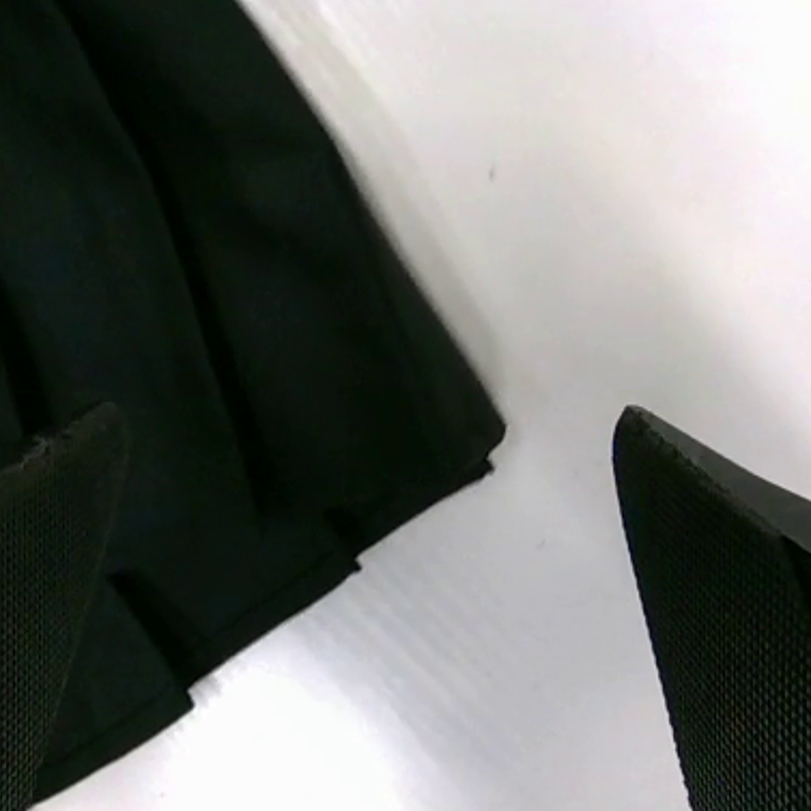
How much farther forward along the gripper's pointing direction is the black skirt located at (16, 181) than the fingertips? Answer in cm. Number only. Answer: 7.3
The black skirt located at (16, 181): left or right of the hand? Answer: left
